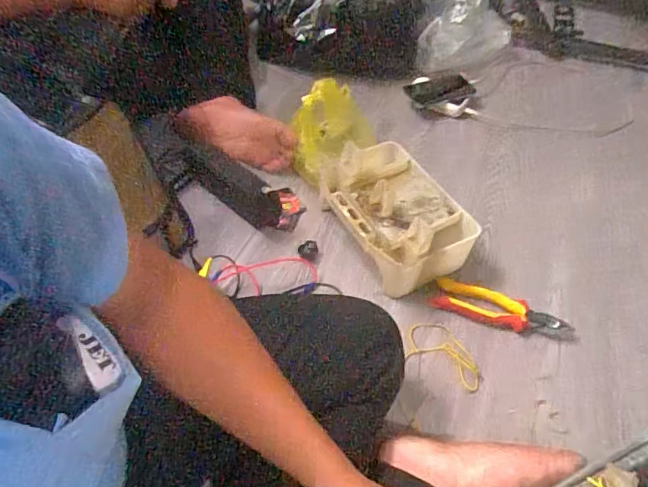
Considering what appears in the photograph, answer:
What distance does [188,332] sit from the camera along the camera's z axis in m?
0.41

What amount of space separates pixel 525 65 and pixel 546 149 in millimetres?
294

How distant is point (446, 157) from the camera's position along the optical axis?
3.403ft

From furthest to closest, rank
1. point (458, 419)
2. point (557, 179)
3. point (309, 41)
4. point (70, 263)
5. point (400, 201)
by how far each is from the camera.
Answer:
point (309, 41)
point (557, 179)
point (400, 201)
point (458, 419)
point (70, 263)

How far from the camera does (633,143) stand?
1119 mm

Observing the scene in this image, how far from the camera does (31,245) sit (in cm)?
35.4

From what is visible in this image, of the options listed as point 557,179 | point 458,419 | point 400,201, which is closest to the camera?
point 458,419

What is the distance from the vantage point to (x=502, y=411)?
0.64 m

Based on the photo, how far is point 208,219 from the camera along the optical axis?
34.48 inches

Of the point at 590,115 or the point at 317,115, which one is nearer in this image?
the point at 317,115

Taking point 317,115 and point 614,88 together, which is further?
point 614,88

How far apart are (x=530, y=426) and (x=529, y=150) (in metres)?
0.62

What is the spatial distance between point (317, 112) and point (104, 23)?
450 mm

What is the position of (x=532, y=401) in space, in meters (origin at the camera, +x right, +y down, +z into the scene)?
(0.280, 0.211, 0.653)

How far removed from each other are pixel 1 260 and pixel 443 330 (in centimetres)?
56.1

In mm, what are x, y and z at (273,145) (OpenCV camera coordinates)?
(-94, -183, 911)

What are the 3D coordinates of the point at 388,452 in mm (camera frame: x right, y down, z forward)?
(71, 231, 538)

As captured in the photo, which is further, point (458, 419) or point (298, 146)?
point (298, 146)

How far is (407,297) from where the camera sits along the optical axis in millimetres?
750

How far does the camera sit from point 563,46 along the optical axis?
4.085ft

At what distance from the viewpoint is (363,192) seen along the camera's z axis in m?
0.79

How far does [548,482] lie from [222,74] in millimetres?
901

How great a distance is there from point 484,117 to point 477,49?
270 mm
